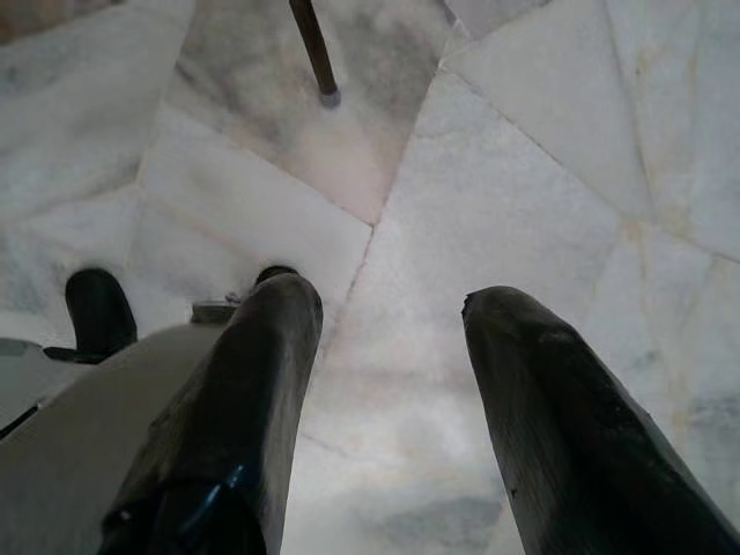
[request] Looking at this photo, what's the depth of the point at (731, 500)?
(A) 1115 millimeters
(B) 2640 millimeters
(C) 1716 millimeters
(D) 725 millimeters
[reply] D
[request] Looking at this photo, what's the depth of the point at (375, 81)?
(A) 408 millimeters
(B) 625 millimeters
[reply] B
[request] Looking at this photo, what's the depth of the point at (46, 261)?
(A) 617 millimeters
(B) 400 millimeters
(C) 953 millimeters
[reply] A
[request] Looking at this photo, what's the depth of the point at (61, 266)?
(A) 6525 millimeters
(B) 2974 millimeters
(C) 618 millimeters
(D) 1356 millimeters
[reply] C
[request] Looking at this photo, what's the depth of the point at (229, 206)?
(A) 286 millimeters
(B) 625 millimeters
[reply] B
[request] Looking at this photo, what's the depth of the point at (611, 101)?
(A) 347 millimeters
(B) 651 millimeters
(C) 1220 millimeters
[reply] B
